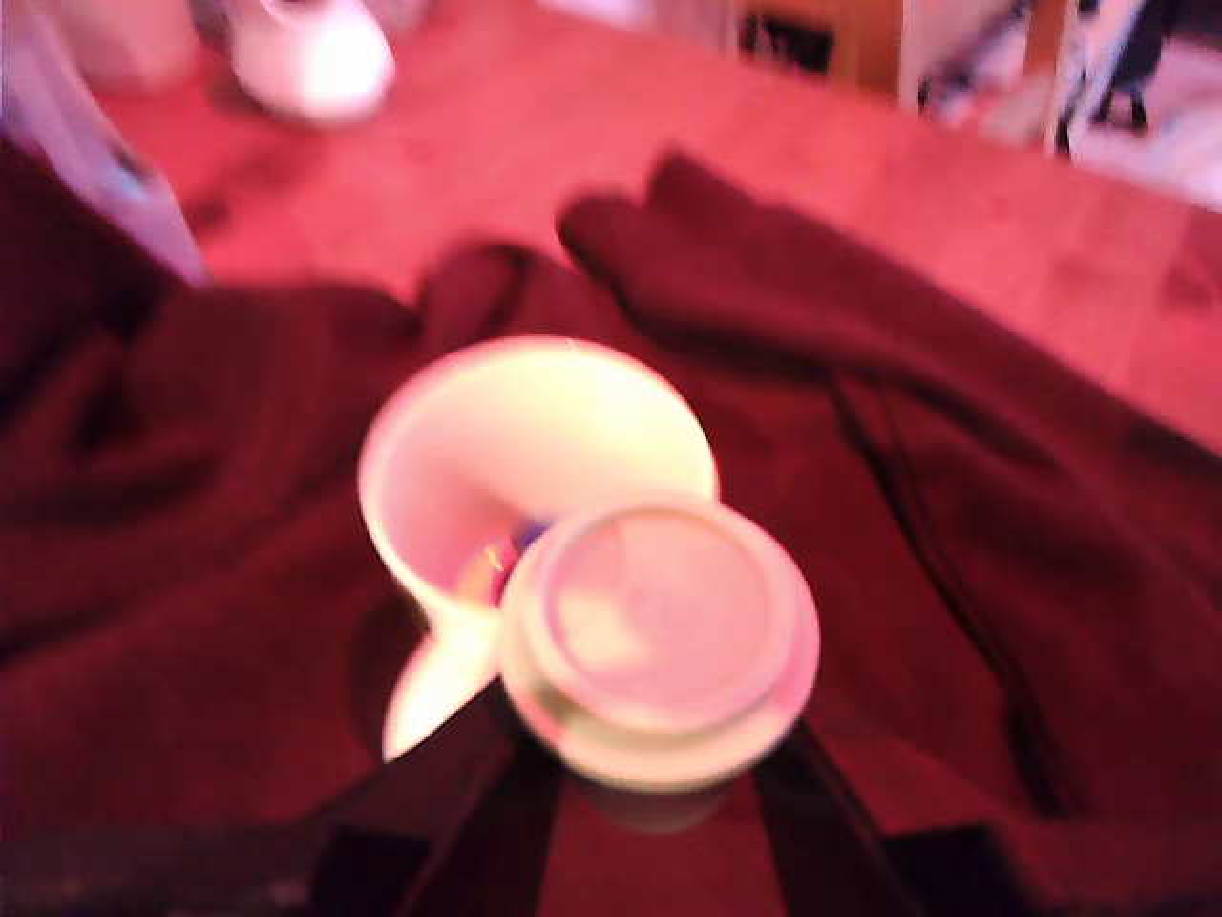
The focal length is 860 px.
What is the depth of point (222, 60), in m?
0.517
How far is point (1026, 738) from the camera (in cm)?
23.7
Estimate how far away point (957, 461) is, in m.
0.285
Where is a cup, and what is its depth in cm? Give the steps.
Pixel: (659, 639)
Endpoints: (553, 525), (760, 755)
Size in pixels = √((760 - 553)² + (755 - 525)²) = 309 px
Actual size ≈ 3.5 cm
Distance = focal length · actual size / size in pixels = 860 · 3.5 / 309 = 9.7 cm
